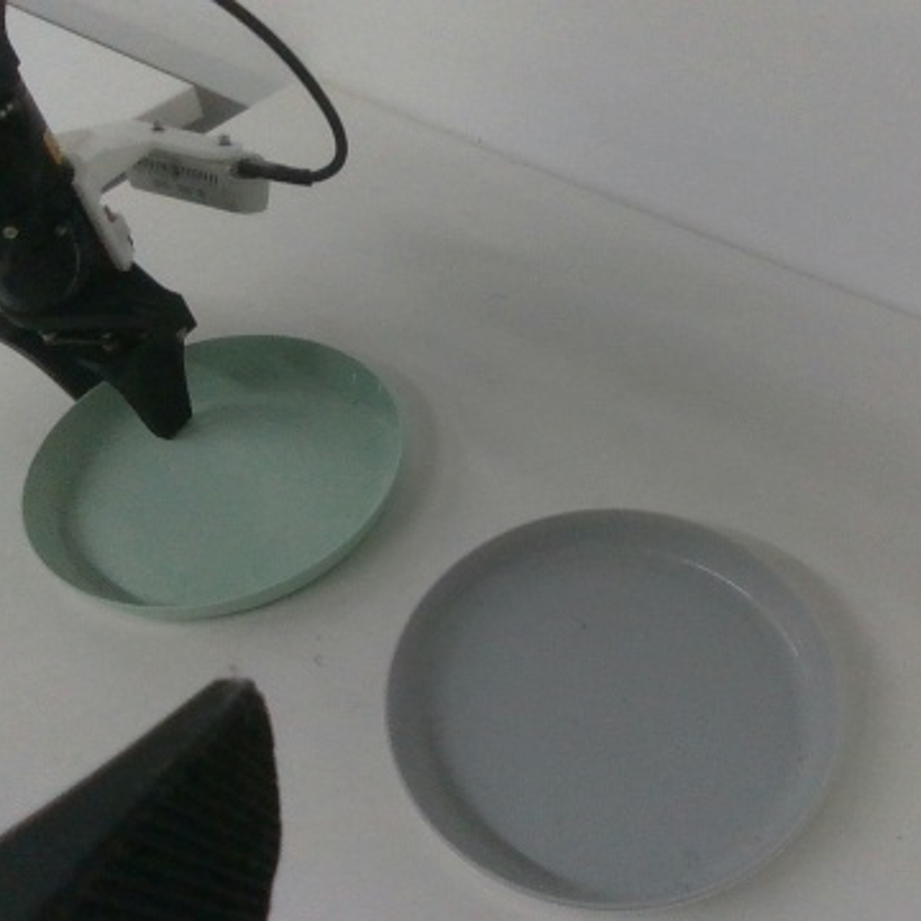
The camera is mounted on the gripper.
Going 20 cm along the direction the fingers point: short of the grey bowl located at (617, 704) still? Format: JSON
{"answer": true}
